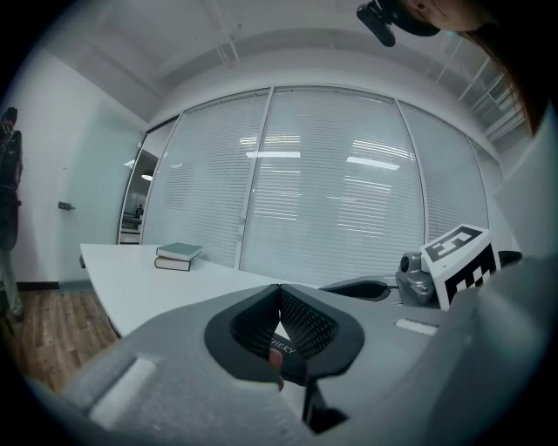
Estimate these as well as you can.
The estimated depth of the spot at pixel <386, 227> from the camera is 61.4 centimetres.
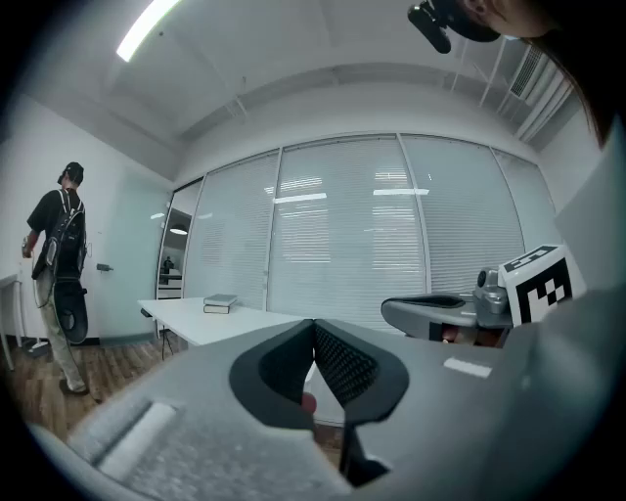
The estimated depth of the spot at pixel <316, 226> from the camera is 106.7 centimetres.
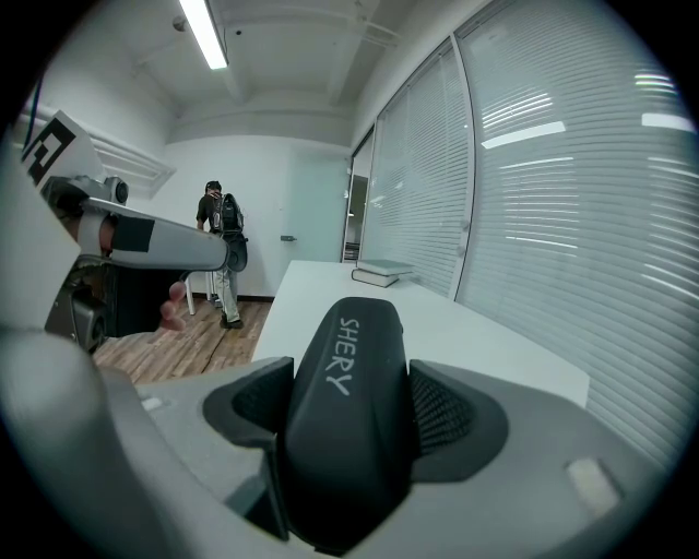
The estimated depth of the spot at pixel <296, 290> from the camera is 49.7 centimetres.
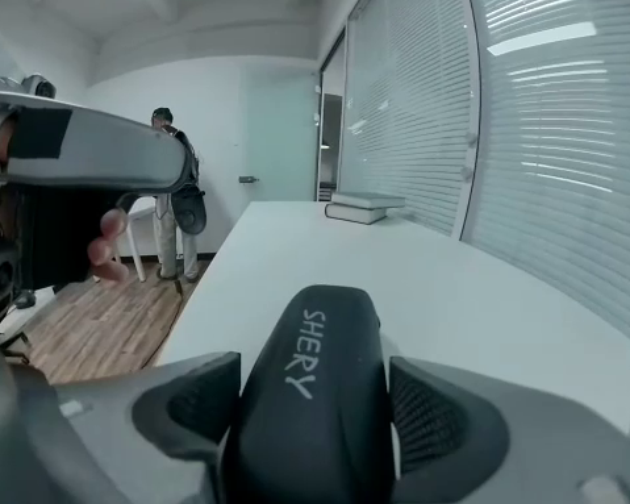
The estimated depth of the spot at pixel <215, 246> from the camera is 249.5 centimetres.
